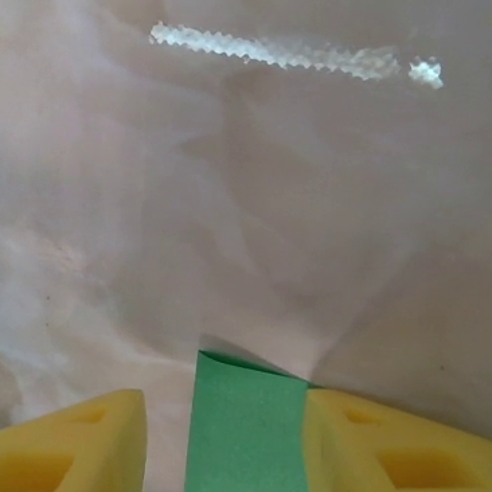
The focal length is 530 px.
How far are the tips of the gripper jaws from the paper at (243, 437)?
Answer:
about 10 millimeters
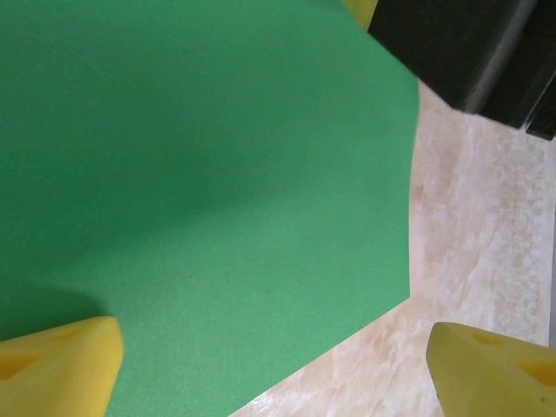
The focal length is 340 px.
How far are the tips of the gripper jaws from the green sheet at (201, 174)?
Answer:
about 54 millimeters
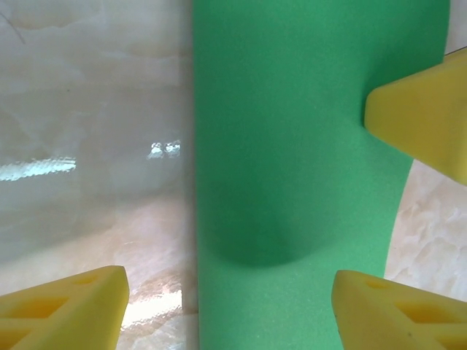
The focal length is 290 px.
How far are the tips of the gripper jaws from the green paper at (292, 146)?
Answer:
about 55 millimeters
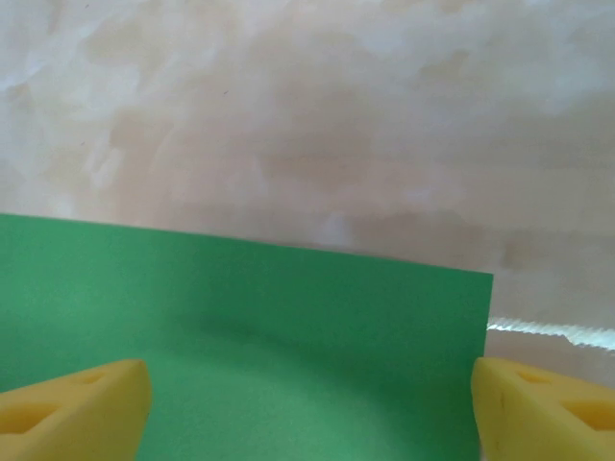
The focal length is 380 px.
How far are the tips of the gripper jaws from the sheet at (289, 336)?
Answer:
about 15 millimeters
